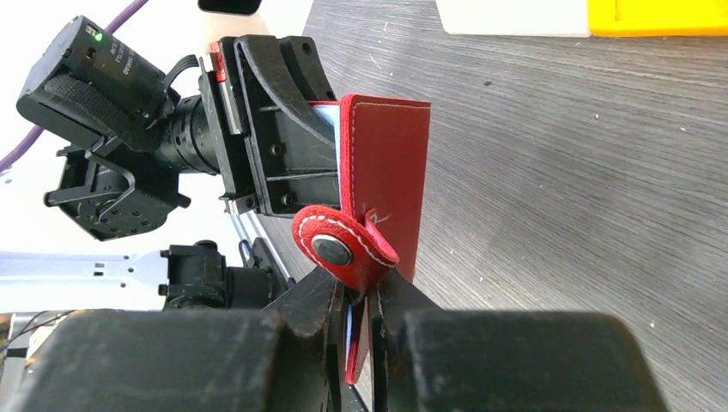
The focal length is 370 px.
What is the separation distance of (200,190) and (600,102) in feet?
2.316

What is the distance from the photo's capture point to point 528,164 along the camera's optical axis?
0.256 meters

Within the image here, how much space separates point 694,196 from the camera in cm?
18.2

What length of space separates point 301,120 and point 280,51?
0.047 m

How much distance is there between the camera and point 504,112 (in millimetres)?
278

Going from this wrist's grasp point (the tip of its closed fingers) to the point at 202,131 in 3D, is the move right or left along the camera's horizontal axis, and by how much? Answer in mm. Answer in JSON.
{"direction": "left", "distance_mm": 99}

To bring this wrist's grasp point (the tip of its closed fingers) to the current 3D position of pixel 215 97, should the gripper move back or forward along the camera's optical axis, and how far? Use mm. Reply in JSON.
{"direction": "forward", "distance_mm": 51}

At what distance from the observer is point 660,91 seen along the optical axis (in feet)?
0.658

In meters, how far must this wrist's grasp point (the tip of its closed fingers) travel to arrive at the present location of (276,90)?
0.097

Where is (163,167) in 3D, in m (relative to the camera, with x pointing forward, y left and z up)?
(0.277, 0.152, 0.030)

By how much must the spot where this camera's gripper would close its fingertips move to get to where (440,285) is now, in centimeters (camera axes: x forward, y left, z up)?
(15.1, -6.3, -4.6)

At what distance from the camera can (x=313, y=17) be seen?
0.584 metres

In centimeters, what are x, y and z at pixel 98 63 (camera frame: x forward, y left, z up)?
(20.7, 15.1, 8.1)

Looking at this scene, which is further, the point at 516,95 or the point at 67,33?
the point at 516,95

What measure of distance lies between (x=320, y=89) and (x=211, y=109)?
6.2cm

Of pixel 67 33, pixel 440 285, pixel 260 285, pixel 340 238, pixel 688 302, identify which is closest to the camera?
pixel 340 238

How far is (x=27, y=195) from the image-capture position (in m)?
0.275

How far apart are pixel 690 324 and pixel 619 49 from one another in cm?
15.8

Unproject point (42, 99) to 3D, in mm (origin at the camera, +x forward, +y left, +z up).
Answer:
(205, 180, 60)

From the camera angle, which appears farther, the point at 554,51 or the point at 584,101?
the point at 554,51

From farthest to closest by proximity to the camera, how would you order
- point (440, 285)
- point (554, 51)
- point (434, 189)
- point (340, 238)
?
point (434, 189) > point (440, 285) > point (554, 51) > point (340, 238)

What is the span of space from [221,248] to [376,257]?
73.9cm

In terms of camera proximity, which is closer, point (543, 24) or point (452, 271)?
point (543, 24)

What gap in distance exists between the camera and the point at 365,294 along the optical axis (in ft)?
0.311

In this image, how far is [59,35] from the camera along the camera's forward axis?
21.2 centimetres

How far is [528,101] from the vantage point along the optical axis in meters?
0.264

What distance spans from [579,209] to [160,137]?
0.275m
